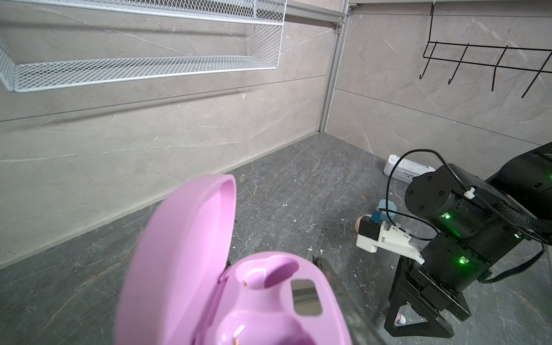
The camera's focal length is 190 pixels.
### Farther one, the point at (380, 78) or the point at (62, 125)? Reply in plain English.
That's the point at (380, 78).

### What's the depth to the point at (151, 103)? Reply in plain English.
Depth: 0.419m.

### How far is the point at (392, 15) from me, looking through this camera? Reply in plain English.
Looks like 0.646m.

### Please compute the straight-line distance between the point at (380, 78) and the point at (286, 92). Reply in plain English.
Straight line: 0.364m.

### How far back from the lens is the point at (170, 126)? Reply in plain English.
Its depth is about 0.466m.

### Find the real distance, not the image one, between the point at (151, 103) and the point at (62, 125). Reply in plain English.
About 0.145m apart.

